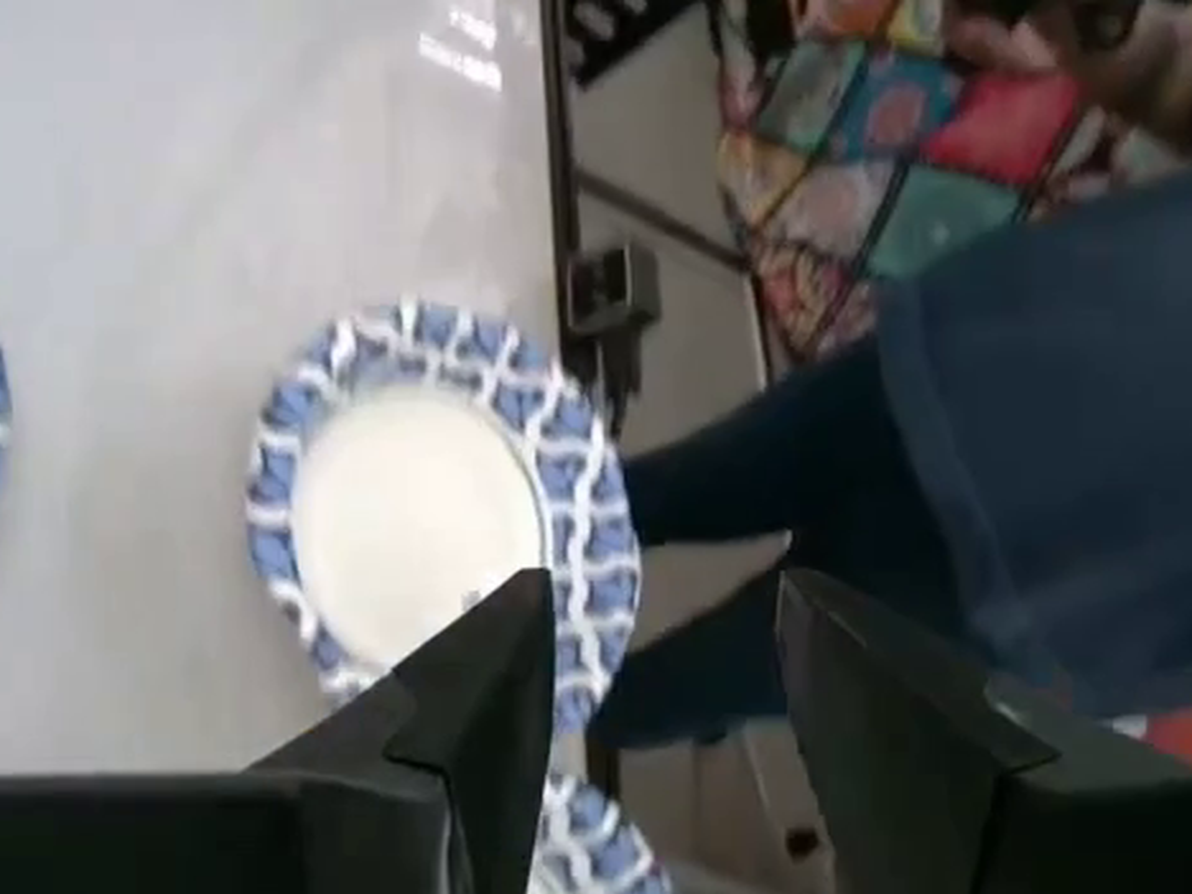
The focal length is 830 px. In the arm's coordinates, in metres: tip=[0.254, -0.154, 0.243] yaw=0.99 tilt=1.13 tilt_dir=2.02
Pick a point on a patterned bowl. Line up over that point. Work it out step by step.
Patterned bowl: at (434, 531)
Where the gripper would land: (86, 789)
Gap right in the picture ≈ 0.100 m
Gap up in the picture ≈ 0.114 m
Picture right, in the arm's axes = (cos(yaw), sin(yaw)) = (cos(0.99), sin(0.99)) = (0.549, 0.836)
Picture up, in the arm's axes = (-sin(yaw), cos(yaw)) = (-0.836, 0.549)
Move = gap right × picture right + gap up × picture up = 0.100 × (0.549, 0.836) + 0.114 × (-0.836, 0.549) = (-0.040, 0.146) m
New position = tip + move = (0.254, -0.154) + (-0.040, 0.146) = (0.214, -0.008) m
Length of the move = √((-0.040)² + 0.146²) = 0.151 m
Lined up before the move (within 0.02 m)? 0.151 ≥ 0.02, so no
